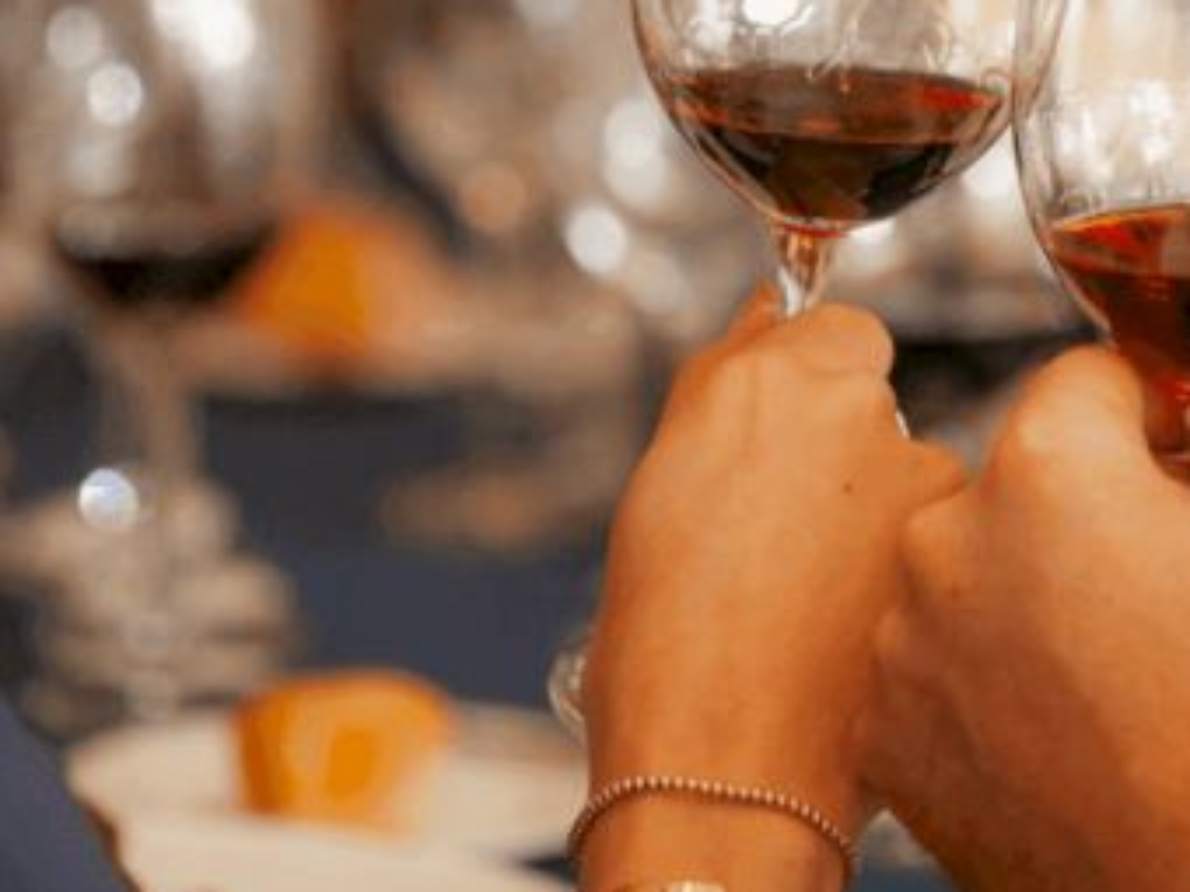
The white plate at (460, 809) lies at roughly 1.27 m from the camera.
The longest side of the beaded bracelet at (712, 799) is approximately 0.05 m.
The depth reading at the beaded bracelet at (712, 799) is 1.04 m.
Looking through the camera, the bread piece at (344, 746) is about 1.26 m away.
